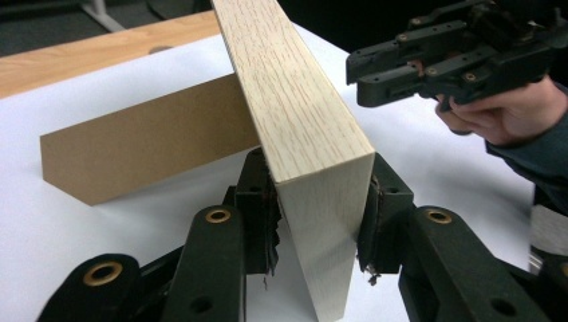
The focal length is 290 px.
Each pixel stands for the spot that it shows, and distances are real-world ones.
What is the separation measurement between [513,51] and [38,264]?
33.8 centimetres

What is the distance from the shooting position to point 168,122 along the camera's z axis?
209mm

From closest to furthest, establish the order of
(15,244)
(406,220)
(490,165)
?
(406,220) → (15,244) → (490,165)

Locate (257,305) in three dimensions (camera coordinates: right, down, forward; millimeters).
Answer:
(-18, 104, 207)

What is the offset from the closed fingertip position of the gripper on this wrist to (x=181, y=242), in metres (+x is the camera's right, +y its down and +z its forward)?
(-0.090, 0.057, 0.113)

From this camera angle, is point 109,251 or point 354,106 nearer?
point 109,251

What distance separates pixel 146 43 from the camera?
1.404 feet

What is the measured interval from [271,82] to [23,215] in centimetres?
23.6

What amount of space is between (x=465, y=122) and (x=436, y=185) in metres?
0.111

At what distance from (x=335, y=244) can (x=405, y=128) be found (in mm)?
360

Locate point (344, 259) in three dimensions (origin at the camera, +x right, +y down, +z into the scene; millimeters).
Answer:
(21, 34, 99)

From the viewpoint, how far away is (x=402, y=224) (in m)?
0.076

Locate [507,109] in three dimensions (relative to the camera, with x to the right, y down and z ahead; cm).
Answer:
(17.7, -4.0, 22.6)

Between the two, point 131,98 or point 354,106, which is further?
point 354,106

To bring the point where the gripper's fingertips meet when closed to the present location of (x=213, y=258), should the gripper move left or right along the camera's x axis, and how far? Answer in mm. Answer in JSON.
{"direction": "left", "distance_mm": 25}

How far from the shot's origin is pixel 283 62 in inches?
3.31

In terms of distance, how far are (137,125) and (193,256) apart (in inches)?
7.01

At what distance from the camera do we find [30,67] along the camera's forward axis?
1.108ft

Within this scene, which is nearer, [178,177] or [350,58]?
[350,58]

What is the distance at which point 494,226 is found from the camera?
31.5 cm

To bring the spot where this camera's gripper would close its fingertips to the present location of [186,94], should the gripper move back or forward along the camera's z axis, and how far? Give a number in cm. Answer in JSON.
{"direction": "forward", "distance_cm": 9.0}

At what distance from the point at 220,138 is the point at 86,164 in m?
0.102

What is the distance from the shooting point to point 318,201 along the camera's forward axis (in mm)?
69

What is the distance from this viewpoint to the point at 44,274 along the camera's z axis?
0.189 m

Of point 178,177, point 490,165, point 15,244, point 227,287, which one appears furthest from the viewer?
point 490,165

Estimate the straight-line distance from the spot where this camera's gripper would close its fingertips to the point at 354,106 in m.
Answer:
0.325

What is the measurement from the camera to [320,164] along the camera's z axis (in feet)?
0.201
